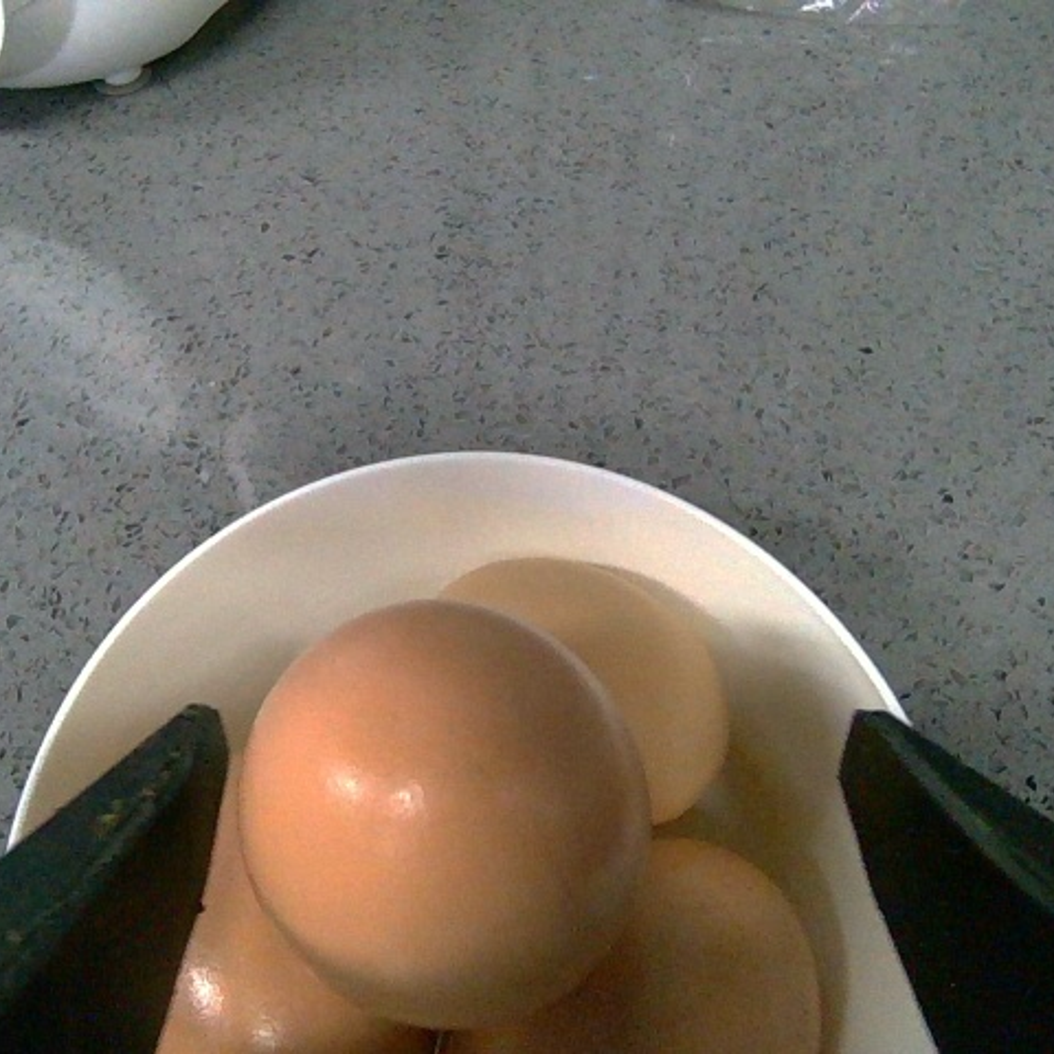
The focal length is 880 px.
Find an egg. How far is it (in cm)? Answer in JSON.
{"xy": [444, 791], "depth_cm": 7.7}
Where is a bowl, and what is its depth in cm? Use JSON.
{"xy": [376, 536], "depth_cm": 14.0}
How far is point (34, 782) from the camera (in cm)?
11.4
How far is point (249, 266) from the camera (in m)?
0.233
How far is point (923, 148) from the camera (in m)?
0.242
